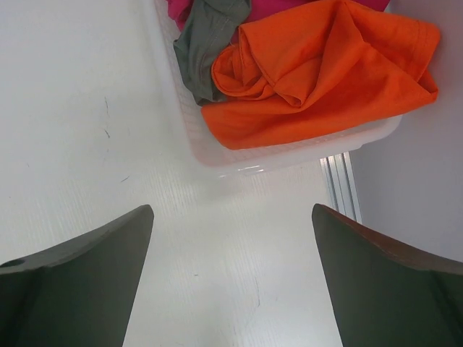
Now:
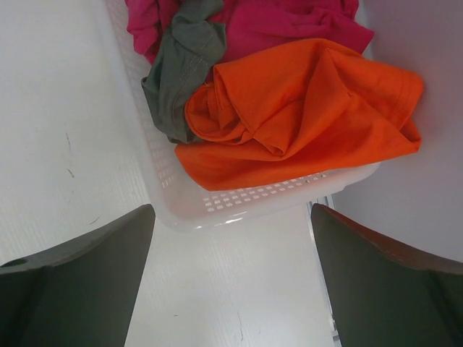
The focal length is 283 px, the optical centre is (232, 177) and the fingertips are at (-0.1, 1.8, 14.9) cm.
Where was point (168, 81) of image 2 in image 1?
[198, 40]
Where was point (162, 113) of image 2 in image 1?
[191, 71]
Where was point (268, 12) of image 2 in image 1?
out of view
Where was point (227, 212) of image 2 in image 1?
[248, 162]
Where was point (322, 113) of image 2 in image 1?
[338, 61]
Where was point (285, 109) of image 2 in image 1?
[304, 65]
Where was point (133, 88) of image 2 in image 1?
[169, 55]
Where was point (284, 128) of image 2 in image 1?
[302, 79]
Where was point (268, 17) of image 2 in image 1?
out of view
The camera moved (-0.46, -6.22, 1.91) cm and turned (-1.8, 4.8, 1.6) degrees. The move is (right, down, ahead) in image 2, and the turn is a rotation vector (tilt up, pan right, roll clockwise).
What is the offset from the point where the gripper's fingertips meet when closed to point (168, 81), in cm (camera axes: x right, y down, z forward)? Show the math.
Same point in image 1: (198, 40)
Lens distortion: small
Without the rotation = (198, 40) rotated by (1.8, -4.8, -1.6) degrees = (169, 28)
Shift in y = 28 - 81 = -53 px
Pixels from centre = 28 - 177 = -149 px
Depth = (focal length · move down - pixels from centre · move ahead) / shift = (283 · (-6.22) - (-149) · 1.91) / (-53) = (-1760.26 - (-284.59)) / (-53) = -1475.67 / (-53) = 27.8 cm
Right of the camera = (x - centre x) · depth / focal length = (168 - 232) · 27.8 / 283 = -6.3 cm
Down from the camera = (y - centre y) · depth / focal length = (81 - 177) · 27.8 / 283 = -9.4 cm
Offset = (right, down, depth) - fingertips = (-6.3, -9.4, 27.8) - (-0.1, 1.8, 14.9) = (-6.2, -11.2, 12.9) cm
Between the fingers? no
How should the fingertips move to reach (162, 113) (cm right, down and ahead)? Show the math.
Same point in image 1: (191, 71)
Lens distortion: small
Without the rotation = (191, 71) rotated by (1.8, -4.8, -1.6) degrees = (163, 60)
Shift in y = 60 - 113 = -53 px
Pixels from centre = 60 - 177 = -117 px
Depth = (focal length · move down - pixels from centre · move ahead) / shift = (283 · (-6.22) - (-117) · 1.91) / (-53) = (-1760.26 - (-223.47)) / (-53) = -1536.79 / (-53) = 29.0 cm
Right of the camera = (x - centre x) · depth / focal length = (162 - 232) · 29.0 / 283 = -7.2 cm
Down from the camera = (y - centre y) · depth / focal length = (113 - 177) · 29.0 / 283 = -6.6 cm
Offset = (right, down, depth) - fingertips = (-7.2, -6.6, 29.0) - (-0.1, 1.8, 14.9) = (-7.1, -8.4, 14.1) cm
Between the fingers? no
